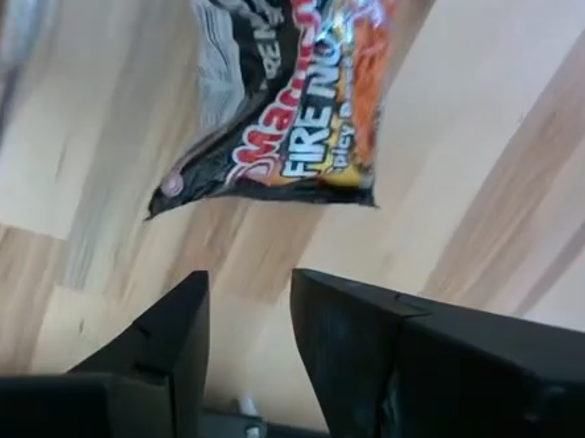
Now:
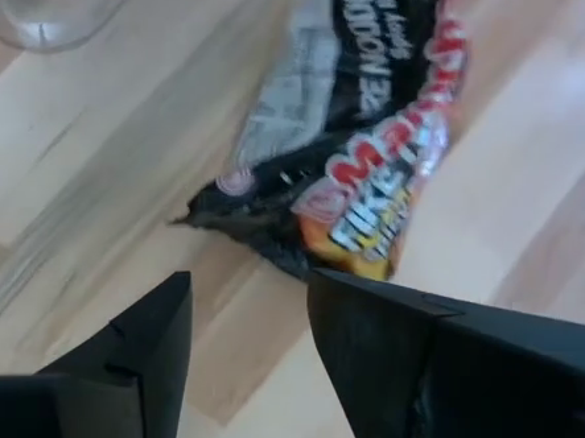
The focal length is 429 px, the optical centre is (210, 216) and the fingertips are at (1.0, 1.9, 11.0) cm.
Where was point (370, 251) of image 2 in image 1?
[330, 169]
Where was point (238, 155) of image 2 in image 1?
[199, 120]
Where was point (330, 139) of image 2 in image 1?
[245, 112]
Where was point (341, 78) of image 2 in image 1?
[242, 44]
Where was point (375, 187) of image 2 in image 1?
[307, 127]
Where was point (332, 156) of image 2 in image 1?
[245, 130]
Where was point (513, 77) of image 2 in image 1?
out of view
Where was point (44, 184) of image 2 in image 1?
[68, 191]
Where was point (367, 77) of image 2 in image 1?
[262, 43]
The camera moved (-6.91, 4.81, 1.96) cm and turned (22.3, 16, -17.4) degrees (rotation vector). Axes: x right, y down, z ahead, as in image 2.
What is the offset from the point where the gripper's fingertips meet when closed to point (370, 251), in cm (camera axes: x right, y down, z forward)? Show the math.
In image 1: (330, 169)
Lens distortion: small
Without the rotation = (330, 169) rotated by (-22.3, -16, 17.4) degrees = (193, 357)
Parallax in x = 193 - 370 = -177 px
Pixels from centre = 193 - 210 = -17 px
Depth = (focal length * move right - pixels from centre * move ahead) / parallax = (429 * (-6.91) - (-17) * 1.96) / (-177) = (-2964.39 - (-33.32)) / (-177) = -2931.07 / (-177) = 16.6 cm
Right of the camera = (x - centre x) * depth / focal length = (370 - 210) * 16.6 / 429 = 6.2 cm
Down from the camera = (y - centre y) * depth / focal length = (251 - 216) * 16.6 / 429 = 1.4 cm
Offset = (right, down, depth) - fingertips = (6.2, 1.4, 16.6) - (1.0, 1.9, 11.0) = (5.2, -0.5, 5.6) cm
Between the fingers? no
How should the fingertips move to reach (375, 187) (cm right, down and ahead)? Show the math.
In image 1: (307, 127)
Lens distortion: small
Without the rotation = (307, 127) rotated by (-22.3, -16, 17.4) degrees = (182, 309)
Parallax in x = 182 - 375 = -193 px
Pixels from centre = 182 - 210 = -28 px
Depth = (focal length * move right - pixels from centre * move ahead) / parallax = (429 * (-6.91) - (-28) * 1.96) / (-193) = (-2964.39 - (-54.88)) / (-193) = -2909.51 / (-193) = 15.1 cm
Right of the camera = (x - centre x) * depth / focal length = (375 - 210) * 15.1 / 429 = 5.8 cm
Down from the camera = (y - centre y) * depth / focal length = (187 - 216) * 15.1 / 429 = -1.0 cm
Offset = (right, down, depth) - fingertips = (5.8, -1.0, 15.1) - (1.0, 1.9, 11.0) = (4.8, -2.9, 4.1) cm
Between the fingers? no
